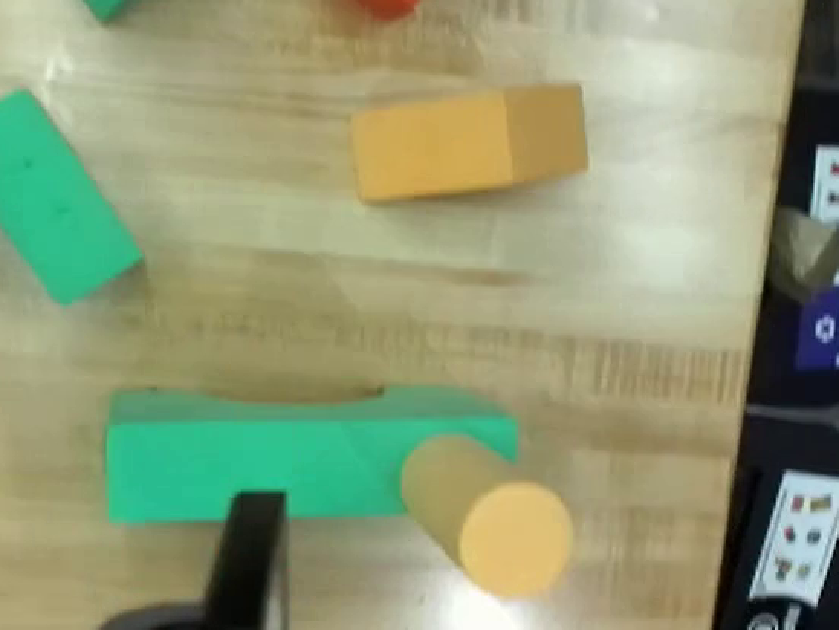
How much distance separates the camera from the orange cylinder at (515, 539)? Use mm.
347 mm.
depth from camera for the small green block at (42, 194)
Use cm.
40.9 cm.
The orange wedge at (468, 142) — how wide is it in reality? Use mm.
38 mm.
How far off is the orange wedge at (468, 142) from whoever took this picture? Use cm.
43.5 cm.
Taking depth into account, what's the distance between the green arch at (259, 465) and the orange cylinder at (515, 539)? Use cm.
10.4 cm.
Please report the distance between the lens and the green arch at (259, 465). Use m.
0.402 m.
